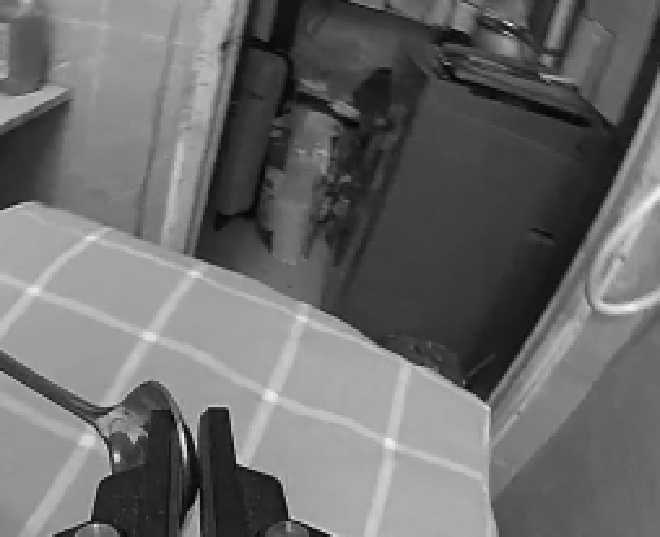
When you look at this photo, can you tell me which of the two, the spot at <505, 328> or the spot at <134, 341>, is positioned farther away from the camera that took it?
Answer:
the spot at <505, 328>
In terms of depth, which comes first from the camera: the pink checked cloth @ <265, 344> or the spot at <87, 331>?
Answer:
the spot at <87, 331>
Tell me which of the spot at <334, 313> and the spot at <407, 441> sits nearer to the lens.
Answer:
the spot at <407, 441>
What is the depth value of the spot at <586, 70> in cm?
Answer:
134.1 centimeters
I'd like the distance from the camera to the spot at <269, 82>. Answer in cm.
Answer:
165.8 centimeters
